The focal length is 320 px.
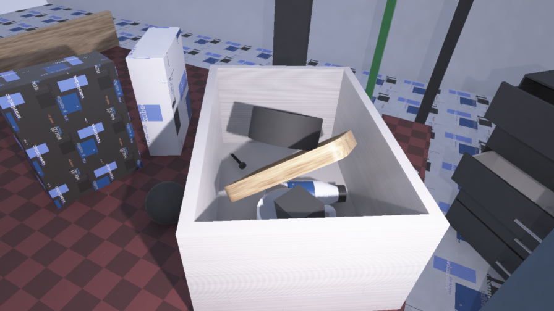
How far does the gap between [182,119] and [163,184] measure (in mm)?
214

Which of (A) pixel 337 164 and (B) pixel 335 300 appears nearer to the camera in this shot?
(B) pixel 335 300

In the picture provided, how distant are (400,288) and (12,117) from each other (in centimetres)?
53.5

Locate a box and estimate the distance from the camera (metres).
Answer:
(71, 124), 0.474 metres

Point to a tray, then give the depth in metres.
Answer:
(292,166), 0.390 metres

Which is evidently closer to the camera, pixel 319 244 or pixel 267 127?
pixel 319 244

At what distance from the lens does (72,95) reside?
45.7cm

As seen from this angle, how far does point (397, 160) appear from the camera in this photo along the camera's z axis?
1.268ft

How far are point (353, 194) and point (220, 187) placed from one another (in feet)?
0.770

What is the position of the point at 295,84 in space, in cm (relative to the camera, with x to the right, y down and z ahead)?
(3.6, -13.4, 60.6)

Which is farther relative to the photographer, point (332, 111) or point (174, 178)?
point (332, 111)

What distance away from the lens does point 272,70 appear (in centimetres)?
58.3

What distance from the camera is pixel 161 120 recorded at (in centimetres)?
58.9

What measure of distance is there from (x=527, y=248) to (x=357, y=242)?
121.9cm

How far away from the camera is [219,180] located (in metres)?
0.576

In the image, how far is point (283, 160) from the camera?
521 mm

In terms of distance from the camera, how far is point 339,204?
553 mm

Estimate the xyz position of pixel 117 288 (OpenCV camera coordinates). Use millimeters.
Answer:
(-210, 175, 420)

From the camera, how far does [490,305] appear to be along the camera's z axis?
3.255ft
